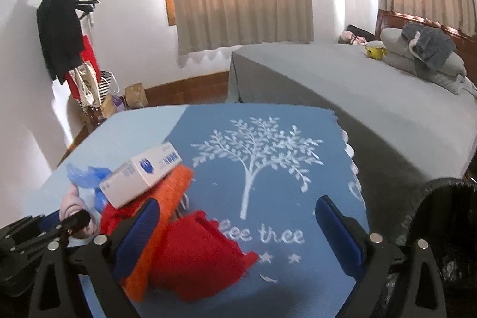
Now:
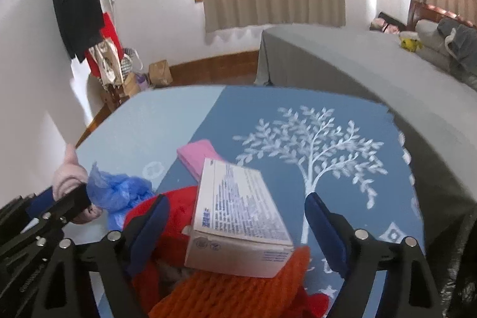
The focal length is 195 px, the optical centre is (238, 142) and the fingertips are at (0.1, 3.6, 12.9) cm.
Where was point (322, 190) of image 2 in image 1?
[260, 179]
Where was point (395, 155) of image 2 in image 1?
[337, 149]
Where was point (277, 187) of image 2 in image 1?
[222, 180]
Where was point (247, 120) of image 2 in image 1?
[204, 131]
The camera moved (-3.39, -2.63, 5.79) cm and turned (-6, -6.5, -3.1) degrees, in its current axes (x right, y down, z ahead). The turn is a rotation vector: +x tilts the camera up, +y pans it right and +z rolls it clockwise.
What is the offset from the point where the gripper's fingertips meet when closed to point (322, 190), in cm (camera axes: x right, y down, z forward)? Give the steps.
Same point in image 1: (260, 179)
Lens distortion: too large to triangulate
Estimated depth ≈ 18.7 cm
Right of the camera ≈ 8.9 cm
Down from the camera ≈ 5.1 cm
Offset = (right, down, depth) - fingertips = (8.9, 5.1, 18.7) - (0.1, 3.6, 12.9) = (8.8, 1.5, 5.8) cm
Between the fingers? no
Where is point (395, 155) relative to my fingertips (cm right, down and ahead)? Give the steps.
Same point in image 1: (337, 149)
Lens distortion: too large to triangulate
Estimated depth ≈ 20.4 cm
Right of the camera ≈ 22.0 cm
Down from the camera ≈ 1.8 cm
Offset = (right, down, depth) - fingertips = (22.0, 1.8, 20.4) - (0.1, 3.6, 12.9) = (21.9, -1.8, 7.5) cm
Between the fingers? no
